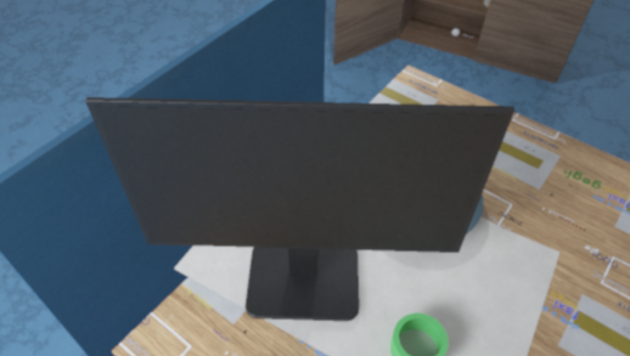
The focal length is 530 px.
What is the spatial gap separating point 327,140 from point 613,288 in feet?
2.327

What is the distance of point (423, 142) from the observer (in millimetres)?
740

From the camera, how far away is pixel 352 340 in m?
0.981

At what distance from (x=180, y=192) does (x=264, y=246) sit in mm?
197

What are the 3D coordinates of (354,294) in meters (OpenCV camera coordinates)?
(0.077, 0.228, 1.031)

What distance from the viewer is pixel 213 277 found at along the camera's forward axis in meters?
1.065

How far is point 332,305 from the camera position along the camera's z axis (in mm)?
1016

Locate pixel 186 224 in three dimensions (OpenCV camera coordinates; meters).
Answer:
(-0.222, 0.080, 0.912)

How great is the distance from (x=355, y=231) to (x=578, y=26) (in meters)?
1.809

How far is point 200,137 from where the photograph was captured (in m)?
0.745

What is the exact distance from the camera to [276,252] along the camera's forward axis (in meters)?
1.092

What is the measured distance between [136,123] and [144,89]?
448mm

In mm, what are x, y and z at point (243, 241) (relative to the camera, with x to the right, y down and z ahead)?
(-128, 114, 948)

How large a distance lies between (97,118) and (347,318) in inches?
22.52

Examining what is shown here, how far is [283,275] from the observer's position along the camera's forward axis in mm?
1058

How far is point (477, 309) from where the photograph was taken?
3.355 feet

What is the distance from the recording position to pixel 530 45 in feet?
7.739
